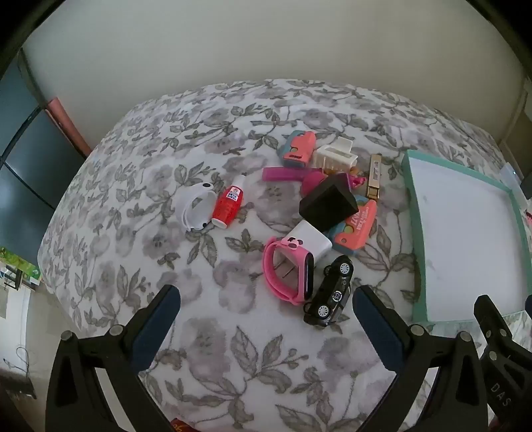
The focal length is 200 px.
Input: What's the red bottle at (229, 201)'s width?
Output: 28 millimeters
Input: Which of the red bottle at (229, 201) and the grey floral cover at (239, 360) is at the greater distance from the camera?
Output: The red bottle
